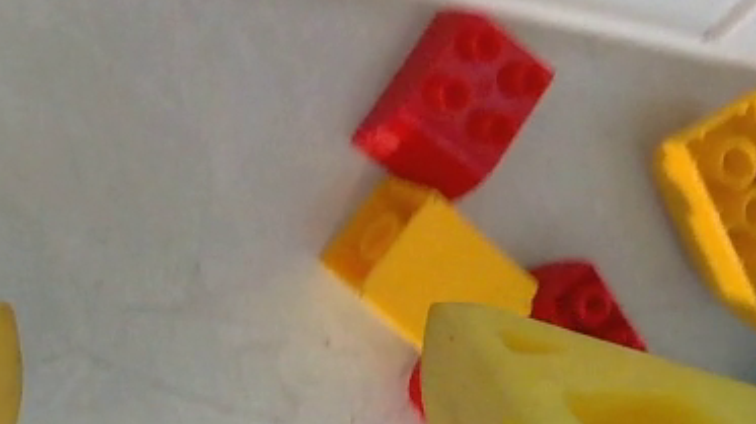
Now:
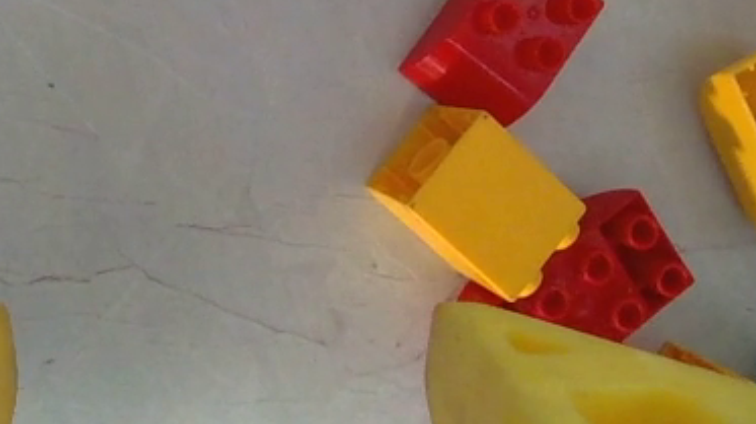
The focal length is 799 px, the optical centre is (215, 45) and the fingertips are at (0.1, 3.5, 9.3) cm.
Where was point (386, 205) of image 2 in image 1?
[339, 282]
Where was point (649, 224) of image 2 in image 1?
[601, 297]
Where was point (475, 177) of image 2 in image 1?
[426, 260]
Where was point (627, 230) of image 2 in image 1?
[579, 303]
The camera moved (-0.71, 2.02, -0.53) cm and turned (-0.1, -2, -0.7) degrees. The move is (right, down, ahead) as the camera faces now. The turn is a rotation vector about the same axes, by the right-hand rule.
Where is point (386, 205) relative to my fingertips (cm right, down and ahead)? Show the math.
Match in image 1: (339, 282)
Lens distortion: small
Corrected for the turn = (339, 282) rotated by (0.1, 2, 0.7) degrees = (365, 284)
Shift in y = 284 − 205 = 79 px
Pixels from centre = 284 − 45 = 239 px
Depth = (focal length × move down − pixels from centre × move ahead) / shift = (799 × 2.02 − 239 × (-0.53)) / 79 = (1613.98 − (-126.67)) / 79 = 1740.65 / 79 = 22.0 cm
Right of the camera = (x − centre x) × depth / focal length = (386 − 215) × 22.0 / 799 = 4.7 cm
Down from the camera = (y − centre y) × depth / focal length = (205 − 45) × 22.0 / 799 = 4.4 cm
Offset = (right, down, depth) − fingertips = (4.7, 4.4, 22.0) − (0.1, 3.5, 9.3) = (4.6, 0.9, 12.7) cm
Between the fingers? no
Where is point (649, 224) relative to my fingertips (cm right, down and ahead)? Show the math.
Match in image 1: (601, 297)
Lens distortion: small
Corrected for the turn = (601, 297) rotated by (0.1, 2, 0.7) degrees = (633, 305)
Shift in y = 305 − 224 = 81 px
Pixels from centre = 305 − 45 = 260 px
Depth = (focal length × move down − pixels from centre × move ahead) / shift = (799 × 2.02 − 260 × (-0.53)) / 81 = (1613.98 − (-137.8)) / 81 = 1751.78 / 81 = 21.6 cm
Right of the camera ≈ 11.9 cm
Down from the camera ≈ 4.9 cm
Offset = (right, down, depth) − fingertips = (11.9, 4.9, 21.6) − (0.1, 3.5, 9.3) = (11.8, 1.4, 12.3) cm
Between the fingers? no
